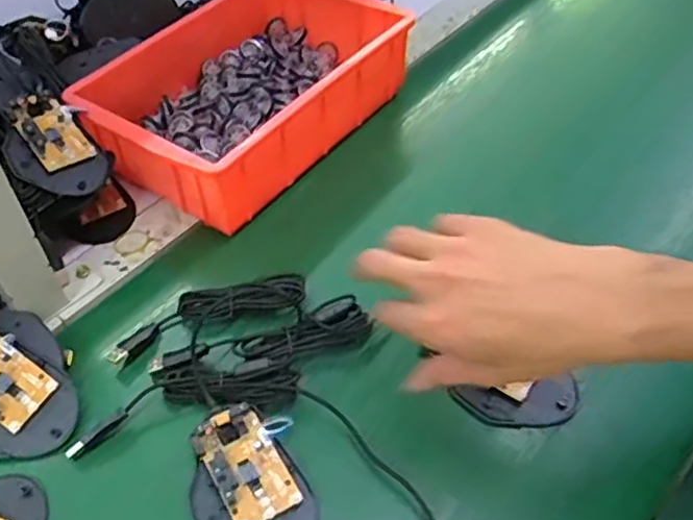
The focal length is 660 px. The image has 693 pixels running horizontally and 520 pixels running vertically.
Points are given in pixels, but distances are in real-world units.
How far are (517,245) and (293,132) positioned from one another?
0.866ft

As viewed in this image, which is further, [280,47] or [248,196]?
[280,47]

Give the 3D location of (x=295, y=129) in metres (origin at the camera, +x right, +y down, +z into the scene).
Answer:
(-0.045, -0.112, 0.569)

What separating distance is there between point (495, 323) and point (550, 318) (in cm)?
2.6

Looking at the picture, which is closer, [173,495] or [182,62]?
[173,495]

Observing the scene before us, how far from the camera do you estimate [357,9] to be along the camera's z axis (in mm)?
668

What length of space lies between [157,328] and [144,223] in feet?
0.404

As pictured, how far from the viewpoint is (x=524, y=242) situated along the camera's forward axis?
36.7 centimetres

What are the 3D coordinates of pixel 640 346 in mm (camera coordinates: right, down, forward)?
(141, 42, 339)

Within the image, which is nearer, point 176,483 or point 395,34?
point 176,483

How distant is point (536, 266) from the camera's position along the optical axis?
0.357m

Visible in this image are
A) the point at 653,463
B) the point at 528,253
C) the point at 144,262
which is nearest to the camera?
the point at 528,253

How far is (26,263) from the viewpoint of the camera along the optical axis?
45.9 centimetres

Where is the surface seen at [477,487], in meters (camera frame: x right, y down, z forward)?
(0.085, 0.150, 0.446)

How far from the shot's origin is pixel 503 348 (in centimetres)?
35.6

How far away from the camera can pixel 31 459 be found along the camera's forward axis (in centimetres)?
42.3

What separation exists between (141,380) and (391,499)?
19.6 cm

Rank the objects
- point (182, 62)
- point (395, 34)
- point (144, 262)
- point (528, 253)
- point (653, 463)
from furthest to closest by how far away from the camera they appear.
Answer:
point (182, 62)
point (395, 34)
point (144, 262)
point (653, 463)
point (528, 253)

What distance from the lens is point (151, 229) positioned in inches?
22.45

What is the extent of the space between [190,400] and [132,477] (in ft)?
0.210

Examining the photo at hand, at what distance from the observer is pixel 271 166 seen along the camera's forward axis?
0.559 meters

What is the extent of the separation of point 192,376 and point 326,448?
10.6cm

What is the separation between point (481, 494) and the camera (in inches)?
17.51
